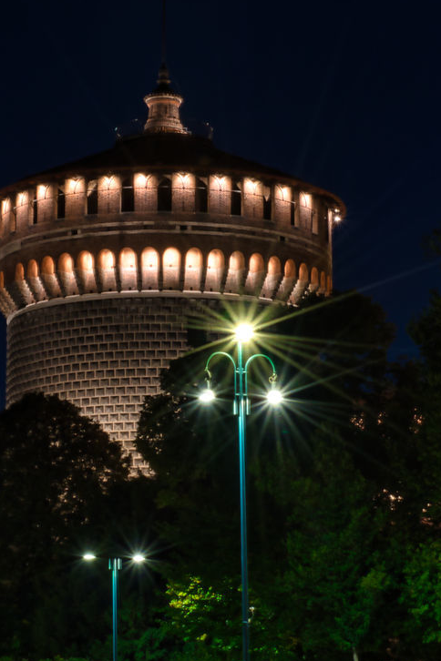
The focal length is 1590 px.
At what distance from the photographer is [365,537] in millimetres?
36866

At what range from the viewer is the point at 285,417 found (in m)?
43.7

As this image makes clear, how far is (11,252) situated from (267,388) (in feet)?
97.5

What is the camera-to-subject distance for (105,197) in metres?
68.8

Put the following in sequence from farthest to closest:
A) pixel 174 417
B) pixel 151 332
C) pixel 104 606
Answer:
pixel 151 332
pixel 174 417
pixel 104 606

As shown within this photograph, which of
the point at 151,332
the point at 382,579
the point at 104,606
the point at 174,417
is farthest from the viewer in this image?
the point at 151,332

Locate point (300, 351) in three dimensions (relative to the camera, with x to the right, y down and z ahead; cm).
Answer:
(237, 63, 4739)

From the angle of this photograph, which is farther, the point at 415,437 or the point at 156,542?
the point at 156,542

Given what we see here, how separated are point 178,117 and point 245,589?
54.2m

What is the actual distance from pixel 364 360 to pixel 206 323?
1331 centimetres

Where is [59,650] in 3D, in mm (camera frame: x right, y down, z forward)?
(-4577, 9099, 45714)

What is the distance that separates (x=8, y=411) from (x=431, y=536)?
27.7m

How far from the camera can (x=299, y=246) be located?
7123 cm

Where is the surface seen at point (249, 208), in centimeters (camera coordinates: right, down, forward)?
(126, -534, 6970)

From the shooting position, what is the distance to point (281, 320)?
4915cm

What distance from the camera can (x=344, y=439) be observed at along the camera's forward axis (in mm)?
42121

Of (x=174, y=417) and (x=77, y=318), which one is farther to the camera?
(x=77, y=318)

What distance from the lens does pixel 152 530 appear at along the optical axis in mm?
51788

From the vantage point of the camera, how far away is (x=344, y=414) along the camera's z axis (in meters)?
43.5

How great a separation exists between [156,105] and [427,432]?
42807 mm

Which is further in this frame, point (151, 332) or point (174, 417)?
point (151, 332)

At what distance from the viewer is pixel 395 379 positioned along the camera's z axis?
45.7 metres

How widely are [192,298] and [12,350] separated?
31.1ft
